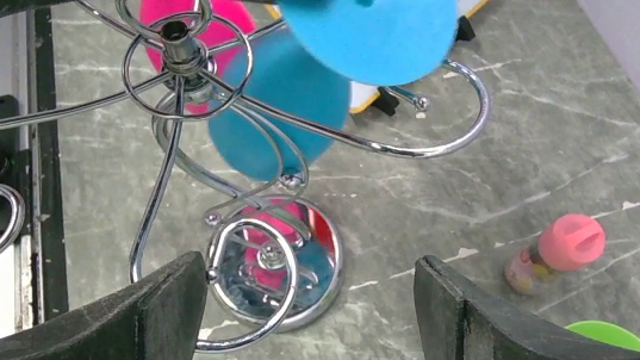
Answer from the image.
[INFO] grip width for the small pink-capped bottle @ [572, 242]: 0.04 m
